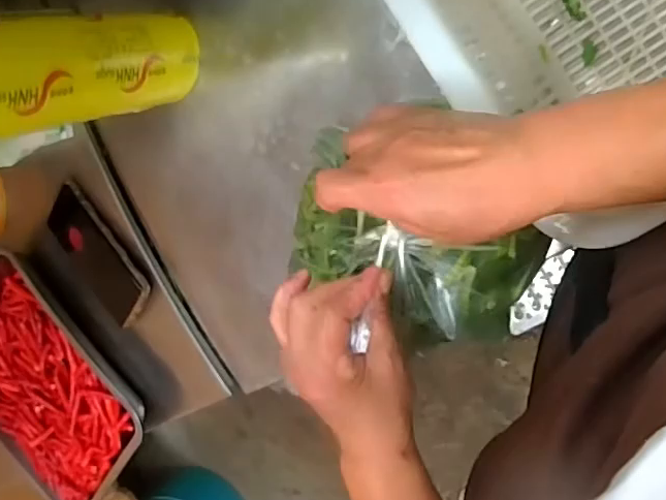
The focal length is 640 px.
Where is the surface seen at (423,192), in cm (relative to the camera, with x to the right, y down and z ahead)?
(4.6, -2.9, 32.0)

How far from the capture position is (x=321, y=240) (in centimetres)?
45.5

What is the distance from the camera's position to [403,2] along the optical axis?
35.9 centimetres

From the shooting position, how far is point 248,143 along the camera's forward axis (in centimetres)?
59.2

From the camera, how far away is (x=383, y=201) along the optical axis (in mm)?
332

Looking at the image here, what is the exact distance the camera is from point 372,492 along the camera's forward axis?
393mm

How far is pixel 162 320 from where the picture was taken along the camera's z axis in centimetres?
68.4

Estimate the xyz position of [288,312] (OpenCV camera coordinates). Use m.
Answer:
(-0.029, 0.039, 0.396)

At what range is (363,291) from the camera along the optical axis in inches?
15.02

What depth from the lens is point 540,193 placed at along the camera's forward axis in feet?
0.952

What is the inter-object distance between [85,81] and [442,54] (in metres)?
0.281

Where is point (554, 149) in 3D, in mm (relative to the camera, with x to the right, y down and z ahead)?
(103, -46, 281)

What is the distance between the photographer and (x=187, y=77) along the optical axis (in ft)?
1.912
